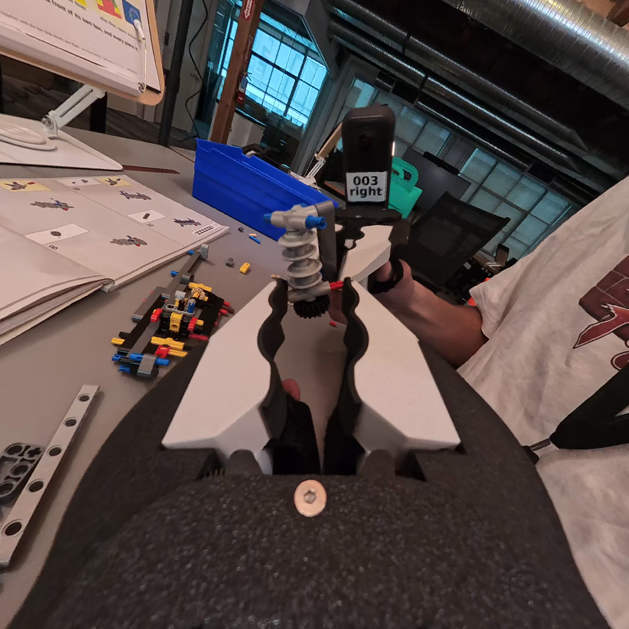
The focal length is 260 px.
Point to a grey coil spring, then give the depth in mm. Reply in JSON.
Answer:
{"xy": [301, 258], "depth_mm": 127}

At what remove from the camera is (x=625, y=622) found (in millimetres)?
140

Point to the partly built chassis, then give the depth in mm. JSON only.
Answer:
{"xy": [170, 323], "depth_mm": 225}

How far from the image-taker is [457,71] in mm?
3895

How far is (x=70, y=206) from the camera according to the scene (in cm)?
30.9

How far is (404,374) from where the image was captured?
82 millimetres

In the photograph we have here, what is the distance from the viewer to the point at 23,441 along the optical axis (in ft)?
0.45

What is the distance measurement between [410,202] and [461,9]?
119.11 inches

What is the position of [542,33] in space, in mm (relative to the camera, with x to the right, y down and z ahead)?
(2157, -2653, 2495)

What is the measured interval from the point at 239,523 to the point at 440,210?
5.252 feet

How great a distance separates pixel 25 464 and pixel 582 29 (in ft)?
14.03

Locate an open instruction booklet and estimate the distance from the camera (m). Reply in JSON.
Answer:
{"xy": [85, 231], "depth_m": 0.285}

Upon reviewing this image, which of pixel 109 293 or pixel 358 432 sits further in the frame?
pixel 109 293

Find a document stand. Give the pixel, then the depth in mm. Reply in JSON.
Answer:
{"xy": [68, 41], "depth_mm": 321}

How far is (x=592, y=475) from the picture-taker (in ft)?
0.59

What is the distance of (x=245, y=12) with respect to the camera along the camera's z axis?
324.5cm

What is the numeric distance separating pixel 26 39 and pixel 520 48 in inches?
207.06

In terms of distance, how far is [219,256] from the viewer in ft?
1.28

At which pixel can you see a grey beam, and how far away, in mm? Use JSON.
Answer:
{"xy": [44, 469], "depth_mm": 127}

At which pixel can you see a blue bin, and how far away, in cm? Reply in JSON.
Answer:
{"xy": [245, 190], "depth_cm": 50.6}

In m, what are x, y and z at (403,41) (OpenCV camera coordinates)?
(1.328, -4.098, 3.956)

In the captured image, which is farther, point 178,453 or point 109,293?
point 109,293

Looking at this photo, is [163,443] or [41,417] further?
[41,417]
